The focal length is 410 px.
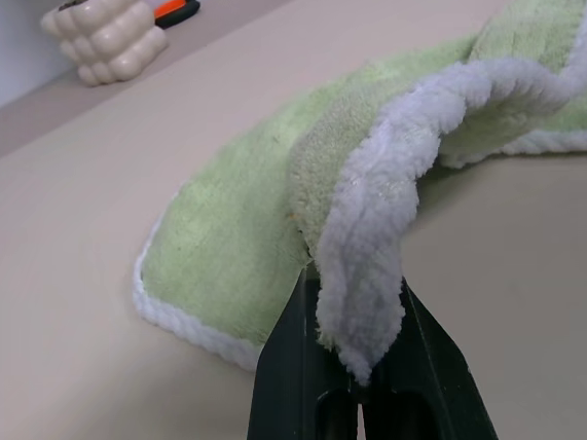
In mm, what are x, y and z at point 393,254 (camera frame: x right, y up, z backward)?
(15, -5, -62)

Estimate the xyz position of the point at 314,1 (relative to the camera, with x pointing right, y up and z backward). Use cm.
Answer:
(2.0, 21.2, -39.5)

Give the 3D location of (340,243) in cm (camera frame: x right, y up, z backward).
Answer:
(0.7, -0.3, -6.1)

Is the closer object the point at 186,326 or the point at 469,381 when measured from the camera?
the point at 469,381

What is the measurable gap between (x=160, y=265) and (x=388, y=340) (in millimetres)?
133

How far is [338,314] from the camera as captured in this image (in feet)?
0.199

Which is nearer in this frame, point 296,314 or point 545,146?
point 296,314

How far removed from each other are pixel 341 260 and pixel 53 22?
471 millimetres

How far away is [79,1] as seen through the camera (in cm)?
40.1

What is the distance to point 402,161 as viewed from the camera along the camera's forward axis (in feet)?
0.206

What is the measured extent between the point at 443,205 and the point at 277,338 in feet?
0.368

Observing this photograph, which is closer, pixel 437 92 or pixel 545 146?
pixel 437 92

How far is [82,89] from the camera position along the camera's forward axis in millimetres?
474

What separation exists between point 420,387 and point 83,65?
19.76 inches

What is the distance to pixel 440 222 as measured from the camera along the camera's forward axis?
5.88 inches

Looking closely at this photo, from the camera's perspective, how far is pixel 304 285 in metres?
0.071

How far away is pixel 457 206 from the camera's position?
15.3cm

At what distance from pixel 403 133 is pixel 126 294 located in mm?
156

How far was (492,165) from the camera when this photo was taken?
0.526 ft

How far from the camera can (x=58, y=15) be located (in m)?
0.403

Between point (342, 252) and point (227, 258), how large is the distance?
0.099 metres
